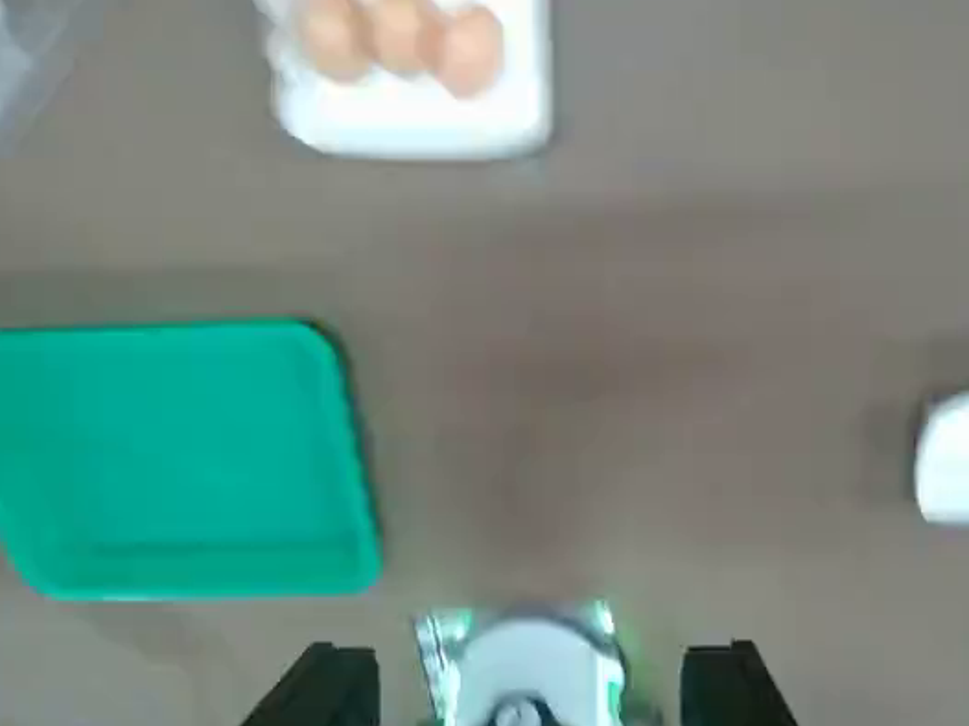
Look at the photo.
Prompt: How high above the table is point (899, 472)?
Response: 0.0 centimetres.

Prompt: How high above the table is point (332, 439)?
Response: 1.8 centimetres.

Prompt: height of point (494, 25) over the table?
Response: 1.9 centimetres.

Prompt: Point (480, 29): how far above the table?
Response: 2.9 centimetres.

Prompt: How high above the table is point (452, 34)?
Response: 3.1 centimetres.

